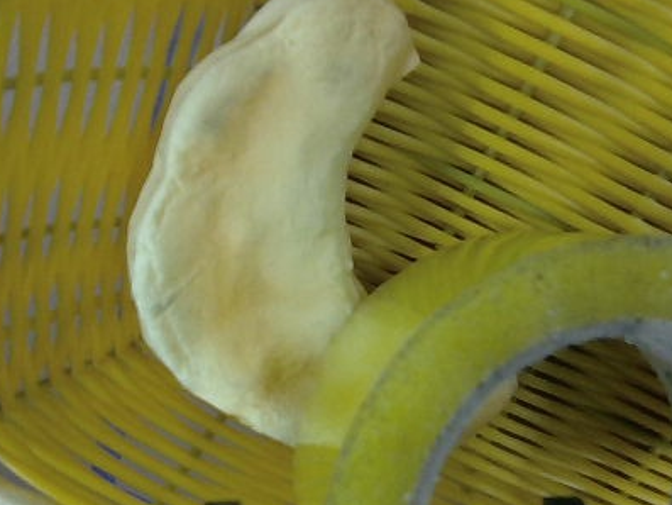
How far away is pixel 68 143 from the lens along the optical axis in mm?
169

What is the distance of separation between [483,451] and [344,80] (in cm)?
11.8

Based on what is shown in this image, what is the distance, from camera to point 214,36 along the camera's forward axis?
18.2 cm

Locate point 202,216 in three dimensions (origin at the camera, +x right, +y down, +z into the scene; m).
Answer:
(-0.027, -0.007, 0.161)

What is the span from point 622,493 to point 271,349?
0.114 metres

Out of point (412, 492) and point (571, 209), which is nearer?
point (412, 492)

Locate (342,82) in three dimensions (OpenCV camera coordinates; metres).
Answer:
(0.001, -0.034, 0.157)

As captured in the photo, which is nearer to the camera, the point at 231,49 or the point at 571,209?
the point at 231,49

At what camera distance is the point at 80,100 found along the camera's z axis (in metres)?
0.165

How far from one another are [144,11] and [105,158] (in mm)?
35

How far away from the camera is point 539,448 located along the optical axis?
0.719ft

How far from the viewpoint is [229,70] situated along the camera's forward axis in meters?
0.153

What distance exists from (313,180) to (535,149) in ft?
0.187

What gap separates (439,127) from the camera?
0.618 ft

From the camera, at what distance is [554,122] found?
0.181m

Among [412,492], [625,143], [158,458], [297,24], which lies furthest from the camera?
[158,458]

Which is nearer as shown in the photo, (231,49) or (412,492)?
(412,492)

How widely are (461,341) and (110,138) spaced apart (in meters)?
0.094

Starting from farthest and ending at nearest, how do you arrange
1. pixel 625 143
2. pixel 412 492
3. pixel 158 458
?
pixel 158 458
pixel 625 143
pixel 412 492

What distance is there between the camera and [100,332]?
20.6 cm

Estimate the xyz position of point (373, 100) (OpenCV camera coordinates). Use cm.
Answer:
(0.8, -3.1, 16.2)

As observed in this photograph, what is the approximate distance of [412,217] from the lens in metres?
0.198

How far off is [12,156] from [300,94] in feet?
0.195
